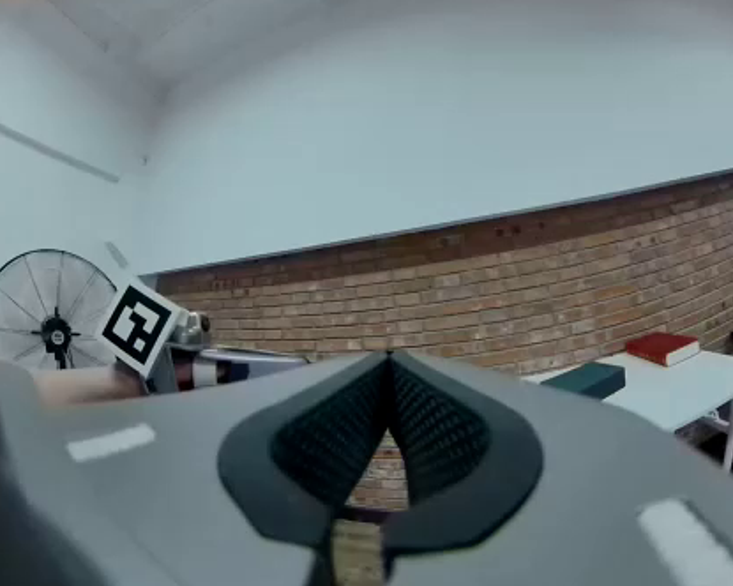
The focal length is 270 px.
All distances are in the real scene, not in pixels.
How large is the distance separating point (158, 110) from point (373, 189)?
2407mm

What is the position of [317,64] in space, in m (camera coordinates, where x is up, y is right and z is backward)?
(1.304, -0.326, -1.180)

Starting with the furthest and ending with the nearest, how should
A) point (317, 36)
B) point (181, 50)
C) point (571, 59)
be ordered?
point (181, 50)
point (317, 36)
point (571, 59)

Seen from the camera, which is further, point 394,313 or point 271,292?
point 271,292

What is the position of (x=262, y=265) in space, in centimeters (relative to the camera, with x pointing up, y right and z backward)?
(13.6, -58.0, -144.9)

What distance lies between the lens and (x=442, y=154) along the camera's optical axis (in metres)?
0.98

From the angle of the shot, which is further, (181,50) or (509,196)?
(181,50)

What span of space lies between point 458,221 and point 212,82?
2.11m

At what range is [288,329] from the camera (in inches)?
54.61

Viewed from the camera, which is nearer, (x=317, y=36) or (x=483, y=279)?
(x=483, y=279)

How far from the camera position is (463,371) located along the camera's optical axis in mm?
96

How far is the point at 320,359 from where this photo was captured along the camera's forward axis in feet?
4.35

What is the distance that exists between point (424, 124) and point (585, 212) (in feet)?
2.73

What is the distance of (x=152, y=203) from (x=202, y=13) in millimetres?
1478

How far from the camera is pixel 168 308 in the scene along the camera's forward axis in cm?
21.2

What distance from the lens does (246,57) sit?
138.4 cm

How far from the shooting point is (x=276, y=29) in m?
1.31

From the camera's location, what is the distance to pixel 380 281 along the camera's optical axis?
1.23 meters

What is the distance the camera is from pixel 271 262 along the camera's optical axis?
1429mm

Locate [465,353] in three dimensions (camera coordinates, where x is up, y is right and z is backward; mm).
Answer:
(-269, 410, -1105)

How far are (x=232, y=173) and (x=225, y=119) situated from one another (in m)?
0.47

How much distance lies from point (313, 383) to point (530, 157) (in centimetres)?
116.9

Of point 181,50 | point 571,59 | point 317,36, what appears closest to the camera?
point 571,59
